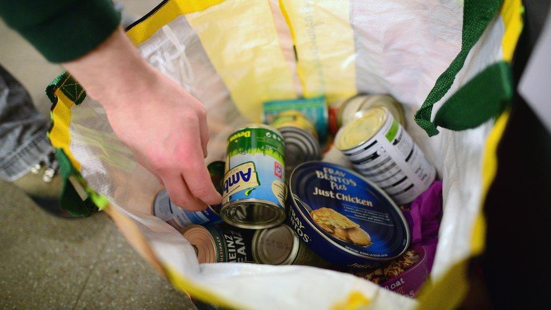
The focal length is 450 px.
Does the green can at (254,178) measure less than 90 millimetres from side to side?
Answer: yep
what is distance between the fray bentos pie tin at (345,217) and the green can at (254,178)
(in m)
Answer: Around 0.117 metres.
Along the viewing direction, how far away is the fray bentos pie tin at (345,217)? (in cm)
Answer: Estimated at 50.9 centimetres.
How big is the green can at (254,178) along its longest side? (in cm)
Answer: About 11.4 centimetres, I think.
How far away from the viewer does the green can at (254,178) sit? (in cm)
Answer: Estimated at 47.2 centimetres.
